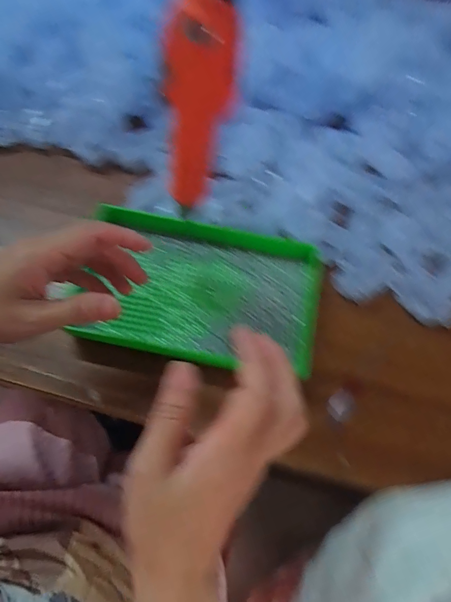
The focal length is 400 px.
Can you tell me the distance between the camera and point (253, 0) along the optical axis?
43.6 cm

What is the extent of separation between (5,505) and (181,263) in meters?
0.310

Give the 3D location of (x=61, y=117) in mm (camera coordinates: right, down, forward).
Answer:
(-196, -219, 481)

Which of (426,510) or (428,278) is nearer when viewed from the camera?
(426,510)

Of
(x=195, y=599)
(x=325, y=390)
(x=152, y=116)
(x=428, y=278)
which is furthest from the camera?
(x=152, y=116)

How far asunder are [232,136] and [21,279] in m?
0.314

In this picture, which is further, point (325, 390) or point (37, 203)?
point (37, 203)

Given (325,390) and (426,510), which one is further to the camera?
(325,390)

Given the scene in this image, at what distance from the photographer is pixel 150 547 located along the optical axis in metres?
0.218

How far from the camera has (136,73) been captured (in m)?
0.477

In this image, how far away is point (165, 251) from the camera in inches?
17.60

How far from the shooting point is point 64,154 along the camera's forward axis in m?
0.503

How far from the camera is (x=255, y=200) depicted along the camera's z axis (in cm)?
47.0

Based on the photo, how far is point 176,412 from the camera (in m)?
0.227

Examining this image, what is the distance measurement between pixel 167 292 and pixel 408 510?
0.304m

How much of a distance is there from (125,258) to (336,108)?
342 millimetres

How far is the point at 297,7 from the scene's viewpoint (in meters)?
0.488

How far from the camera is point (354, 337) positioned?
432mm

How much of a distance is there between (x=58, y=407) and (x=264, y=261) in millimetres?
281

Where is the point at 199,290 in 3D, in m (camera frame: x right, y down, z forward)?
(-0.028, -0.011, 0.441)

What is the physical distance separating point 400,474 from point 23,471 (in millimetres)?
387

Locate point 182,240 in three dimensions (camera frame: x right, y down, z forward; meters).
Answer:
(-0.048, -0.069, 0.453)

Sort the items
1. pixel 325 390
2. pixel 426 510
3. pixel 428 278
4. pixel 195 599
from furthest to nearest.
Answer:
1. pixel 428 278
2. pixel 325 390
3. pixel 426 510
4. pixel 195 599
